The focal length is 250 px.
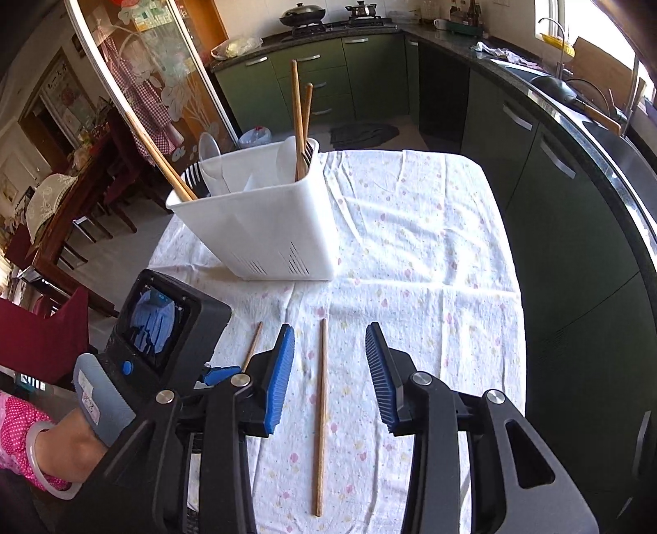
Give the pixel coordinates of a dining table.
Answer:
[70, 197]

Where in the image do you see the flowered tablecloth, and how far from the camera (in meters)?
(431, 247), 0.303 meters

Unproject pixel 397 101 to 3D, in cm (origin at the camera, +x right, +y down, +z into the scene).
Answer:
(52.1, -124.3, 150.0)

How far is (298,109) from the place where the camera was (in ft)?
0.484

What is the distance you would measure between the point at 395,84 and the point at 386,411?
6.318 feet

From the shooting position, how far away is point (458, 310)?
0.256 metres

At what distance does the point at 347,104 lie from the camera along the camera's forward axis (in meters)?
1.546

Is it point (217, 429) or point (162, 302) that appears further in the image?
point (162, 302)

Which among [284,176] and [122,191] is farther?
[122,191]

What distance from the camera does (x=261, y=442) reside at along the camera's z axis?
0.741 ft

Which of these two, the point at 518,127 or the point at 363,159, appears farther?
the point at 518,127

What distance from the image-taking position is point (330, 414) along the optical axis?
23.1 cm

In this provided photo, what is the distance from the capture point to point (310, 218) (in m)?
0.203

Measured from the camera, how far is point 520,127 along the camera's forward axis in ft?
1.434

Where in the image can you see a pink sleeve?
(25,427)

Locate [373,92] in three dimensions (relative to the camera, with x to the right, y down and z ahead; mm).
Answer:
(331, -1263, 1445)

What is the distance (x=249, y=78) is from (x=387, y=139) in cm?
107.4

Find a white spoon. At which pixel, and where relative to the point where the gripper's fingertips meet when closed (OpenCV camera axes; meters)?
[210,148], offset (-0.119, -0.161, 0.086)

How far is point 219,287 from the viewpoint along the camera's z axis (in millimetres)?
335

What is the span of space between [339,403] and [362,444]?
0.052m

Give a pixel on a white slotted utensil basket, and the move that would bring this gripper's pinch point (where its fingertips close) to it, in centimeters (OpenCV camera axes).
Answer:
(263,230), offset (-5.8, -7.3, 9.2)

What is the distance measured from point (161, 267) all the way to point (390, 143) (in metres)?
1.641
